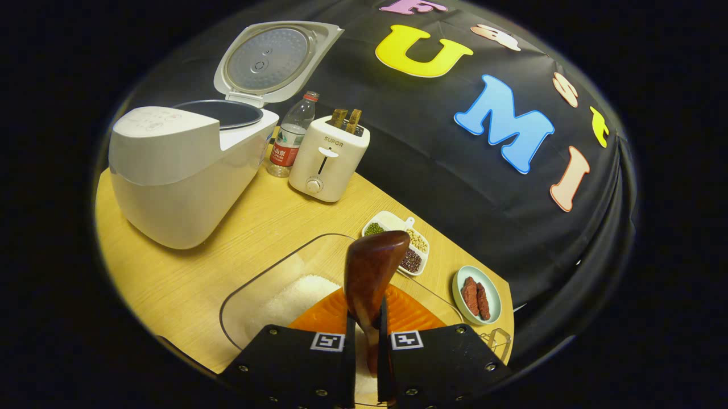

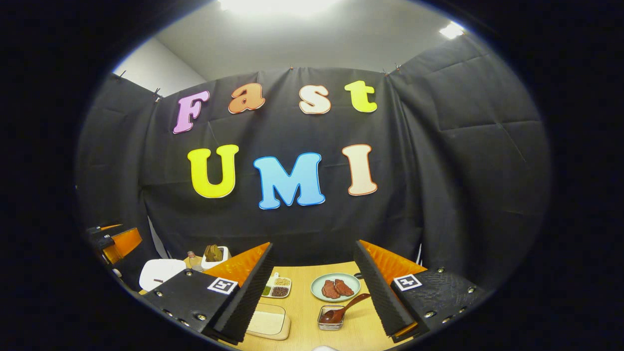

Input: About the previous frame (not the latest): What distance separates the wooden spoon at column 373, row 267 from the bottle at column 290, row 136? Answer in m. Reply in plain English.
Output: Measured in 3D, the distance from the wooden spoon at column 373, row 267 to the bottle at column 290, row 136 is 0.341 m.
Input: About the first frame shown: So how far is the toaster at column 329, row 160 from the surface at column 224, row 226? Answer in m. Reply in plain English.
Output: As the crow flies, the toaster at column 329, row 160 to the surface at column 224, row 226 is 0.224 m.
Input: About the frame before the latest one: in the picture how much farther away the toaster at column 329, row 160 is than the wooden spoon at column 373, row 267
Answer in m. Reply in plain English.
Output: The depth gap between the wooden spoon at column 373, row 267 and the farther toaster at column 329, row 160 is 0.243 m.
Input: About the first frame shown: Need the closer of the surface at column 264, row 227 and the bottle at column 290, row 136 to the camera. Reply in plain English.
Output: Checking the surface at column 264, row 227 against the bottle at column 290, row 136, the one with less depth is the surface at column 264, row 227.
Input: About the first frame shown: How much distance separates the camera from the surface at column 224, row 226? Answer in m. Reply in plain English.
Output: The camera sees the surface at column 224, row 226 at a depth of 0.220 m.
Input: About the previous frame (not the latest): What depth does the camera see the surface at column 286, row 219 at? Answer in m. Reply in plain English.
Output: The scene depth at the surface at column 286, row 219 is 0.304 m.
